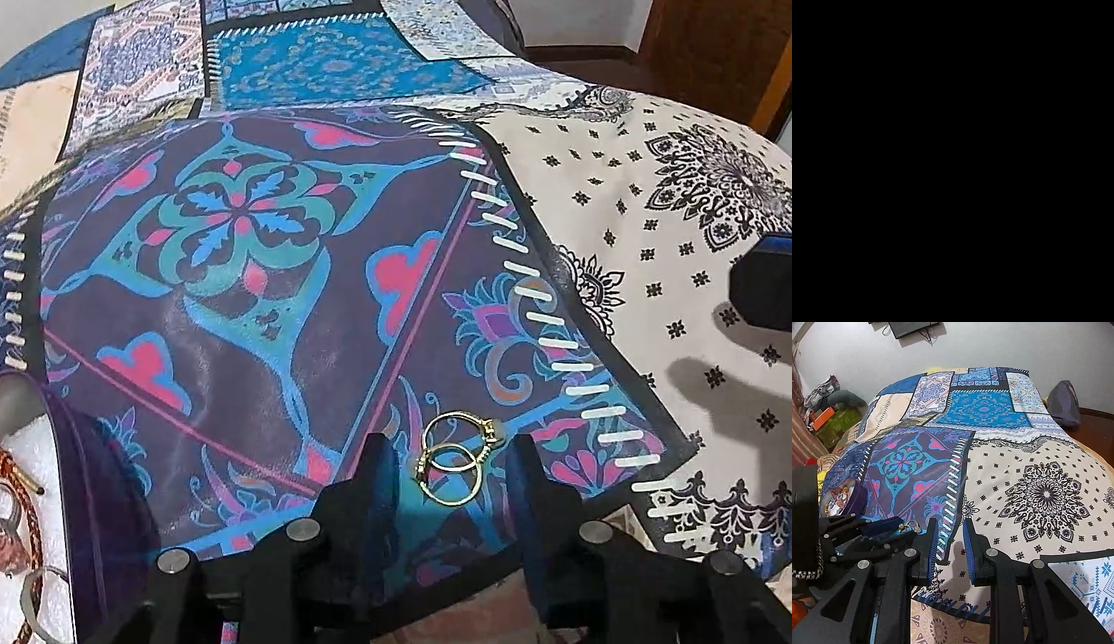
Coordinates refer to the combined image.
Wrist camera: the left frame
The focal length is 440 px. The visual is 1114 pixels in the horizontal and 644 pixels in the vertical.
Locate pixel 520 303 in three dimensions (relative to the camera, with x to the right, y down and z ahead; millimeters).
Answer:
(43, -7, 149)

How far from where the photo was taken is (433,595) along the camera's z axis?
9.8cm

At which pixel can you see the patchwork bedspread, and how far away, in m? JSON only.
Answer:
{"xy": [701, 250], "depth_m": 0.137}

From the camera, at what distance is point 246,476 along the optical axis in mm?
116

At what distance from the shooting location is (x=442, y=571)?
0.335 ft

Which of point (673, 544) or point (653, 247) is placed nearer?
point (673, 544)

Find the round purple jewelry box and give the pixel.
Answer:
(87, 521)

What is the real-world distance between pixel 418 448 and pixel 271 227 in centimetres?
8.6

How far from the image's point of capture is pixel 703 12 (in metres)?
1.096

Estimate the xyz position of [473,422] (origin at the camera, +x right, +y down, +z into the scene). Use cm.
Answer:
(2.3, 3.1, 12.9)

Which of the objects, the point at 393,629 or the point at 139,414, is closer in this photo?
the point at 393,629

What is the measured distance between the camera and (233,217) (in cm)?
14.5

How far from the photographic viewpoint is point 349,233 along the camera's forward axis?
14.4 cm

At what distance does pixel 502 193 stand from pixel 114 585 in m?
0.181

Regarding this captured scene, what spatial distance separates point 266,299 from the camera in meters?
0.133

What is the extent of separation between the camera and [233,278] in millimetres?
134

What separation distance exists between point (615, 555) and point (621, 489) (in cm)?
5.9

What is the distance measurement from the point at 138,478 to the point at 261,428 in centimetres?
4.4

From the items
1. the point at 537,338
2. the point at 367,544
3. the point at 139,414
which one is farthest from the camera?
the point at 537,338
